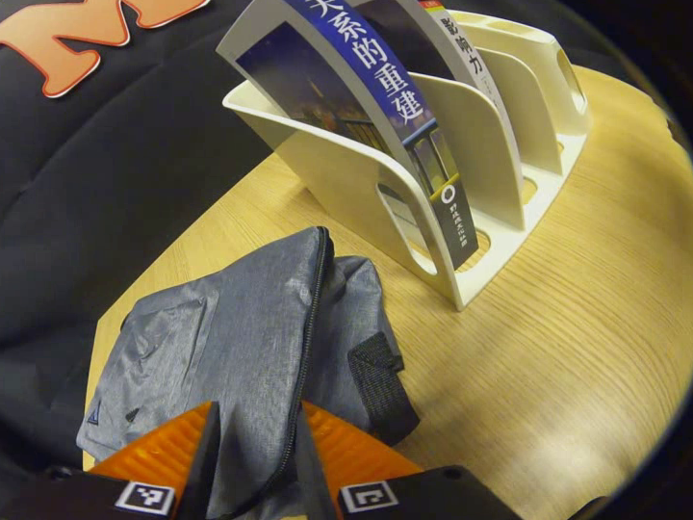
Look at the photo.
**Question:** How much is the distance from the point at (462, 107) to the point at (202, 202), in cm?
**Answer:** 54.6cm

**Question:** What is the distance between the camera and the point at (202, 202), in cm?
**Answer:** 56.9cm

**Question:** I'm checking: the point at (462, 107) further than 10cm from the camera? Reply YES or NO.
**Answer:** YES

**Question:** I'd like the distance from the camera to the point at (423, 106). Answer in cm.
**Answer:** 14.0cm

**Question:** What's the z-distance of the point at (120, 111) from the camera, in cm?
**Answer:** 36.8cm

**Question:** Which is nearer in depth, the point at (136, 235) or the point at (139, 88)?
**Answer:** The point at (139, 88)

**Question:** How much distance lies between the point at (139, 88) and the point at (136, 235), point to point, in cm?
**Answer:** 33.7cm

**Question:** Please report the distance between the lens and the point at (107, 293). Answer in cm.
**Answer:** 50.8cm

